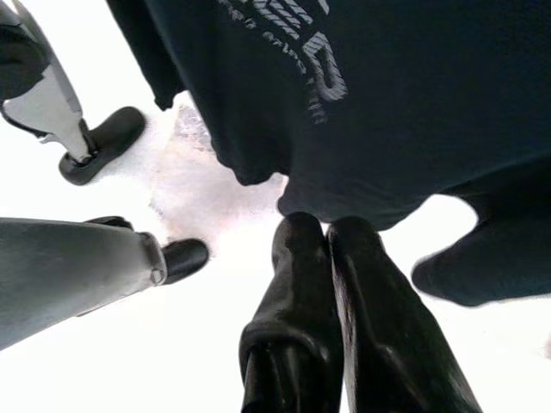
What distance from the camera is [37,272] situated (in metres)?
0.192

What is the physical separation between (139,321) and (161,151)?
0.318 meters

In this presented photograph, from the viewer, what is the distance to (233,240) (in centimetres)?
66.5

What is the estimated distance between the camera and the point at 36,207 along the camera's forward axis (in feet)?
2.101

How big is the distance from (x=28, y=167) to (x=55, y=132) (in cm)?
23.0

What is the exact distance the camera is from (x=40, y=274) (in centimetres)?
19.4

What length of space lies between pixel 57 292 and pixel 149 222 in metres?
0.458

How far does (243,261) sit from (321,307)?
0.611 m

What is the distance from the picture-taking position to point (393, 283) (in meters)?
0.068

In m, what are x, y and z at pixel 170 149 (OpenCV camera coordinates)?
(-0.203, -0.109, 0.673)

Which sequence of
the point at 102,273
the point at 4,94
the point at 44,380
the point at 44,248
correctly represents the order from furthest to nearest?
1. the point at 44,380
2. the point at 4,94
3. the point at 102,273
4. the point at 44,248

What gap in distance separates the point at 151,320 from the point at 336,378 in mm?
649

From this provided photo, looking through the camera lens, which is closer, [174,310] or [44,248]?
[44,248]

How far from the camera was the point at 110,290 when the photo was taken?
26.7 centimetres

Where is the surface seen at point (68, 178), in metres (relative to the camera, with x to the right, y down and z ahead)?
(-0.376, -0.050, 0.629)

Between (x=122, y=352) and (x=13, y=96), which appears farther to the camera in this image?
(x=122, y=352)

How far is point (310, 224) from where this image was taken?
0.306 ft

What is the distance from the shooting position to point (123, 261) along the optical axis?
0.934 ft

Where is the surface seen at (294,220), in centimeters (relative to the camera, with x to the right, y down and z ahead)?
(0.5, 0.4, 9.6)

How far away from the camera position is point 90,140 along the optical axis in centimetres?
59.2

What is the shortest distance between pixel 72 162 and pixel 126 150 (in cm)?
9.4

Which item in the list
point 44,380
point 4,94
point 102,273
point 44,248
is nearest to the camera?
point 44,248

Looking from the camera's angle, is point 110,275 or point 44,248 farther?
point 110,275
